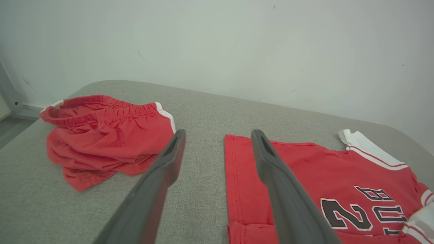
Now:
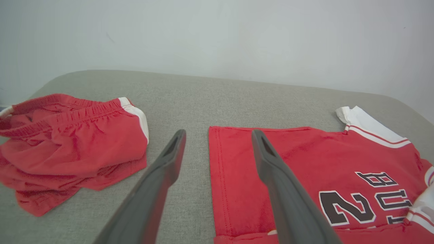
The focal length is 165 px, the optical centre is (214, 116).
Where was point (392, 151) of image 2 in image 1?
[390, 172]
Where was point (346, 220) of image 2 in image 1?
[344, 225]
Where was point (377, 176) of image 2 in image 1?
[375, 192]
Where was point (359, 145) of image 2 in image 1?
[359, 163]
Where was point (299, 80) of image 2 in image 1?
[305, 105]
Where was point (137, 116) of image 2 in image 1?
[169, 118]
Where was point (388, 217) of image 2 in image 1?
[384, 229]
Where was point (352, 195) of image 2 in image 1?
[351, 205]
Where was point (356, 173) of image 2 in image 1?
[355, 186]
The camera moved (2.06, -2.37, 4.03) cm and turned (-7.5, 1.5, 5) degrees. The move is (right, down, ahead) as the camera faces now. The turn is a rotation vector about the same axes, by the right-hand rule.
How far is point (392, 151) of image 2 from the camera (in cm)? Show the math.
Match in image 1: (390, 172)
Lens distortion: too large to triangulate
Depth ≈ 28.1 cm
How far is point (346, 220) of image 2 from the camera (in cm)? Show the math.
Match in image 1: (344, 225)
Lens distortion: too large to triangulate
Depth ≈ 18.9 cm
